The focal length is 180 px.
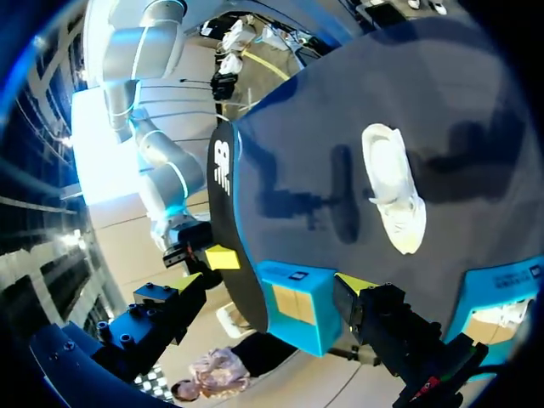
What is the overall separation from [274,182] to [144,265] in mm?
2010

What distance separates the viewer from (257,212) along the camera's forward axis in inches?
30.37

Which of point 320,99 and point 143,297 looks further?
point 320,99

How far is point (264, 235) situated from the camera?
0.763 meters

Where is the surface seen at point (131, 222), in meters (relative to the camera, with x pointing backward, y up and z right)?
(-1.552, -0.155, -1.537)

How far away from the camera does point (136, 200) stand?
5.139ft

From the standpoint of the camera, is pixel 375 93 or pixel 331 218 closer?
pixel 375 93

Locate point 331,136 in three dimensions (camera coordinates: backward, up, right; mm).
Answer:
(-444, 196, 168)

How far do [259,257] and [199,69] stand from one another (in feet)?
8.712

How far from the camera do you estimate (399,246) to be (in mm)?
314

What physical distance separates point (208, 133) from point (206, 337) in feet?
9.014

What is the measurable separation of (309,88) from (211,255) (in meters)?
0.521

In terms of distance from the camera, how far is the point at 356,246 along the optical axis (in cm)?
45.5

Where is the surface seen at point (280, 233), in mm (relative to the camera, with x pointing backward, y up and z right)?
(-683, -96, 40)

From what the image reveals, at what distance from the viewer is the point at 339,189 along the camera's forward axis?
1.524 feet

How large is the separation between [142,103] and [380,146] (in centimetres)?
173.4

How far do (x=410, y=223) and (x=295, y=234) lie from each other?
0.406 metres

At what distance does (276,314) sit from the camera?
777mm

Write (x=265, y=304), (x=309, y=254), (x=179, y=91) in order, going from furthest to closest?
(x=179, y=91)
(x=309, y=254)
(x=265, y=304)

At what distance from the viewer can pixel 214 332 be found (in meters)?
1.957

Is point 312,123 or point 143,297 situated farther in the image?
point 312,123

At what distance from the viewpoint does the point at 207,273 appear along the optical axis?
274mm

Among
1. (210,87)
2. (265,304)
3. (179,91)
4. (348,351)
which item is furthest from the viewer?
(210,87)
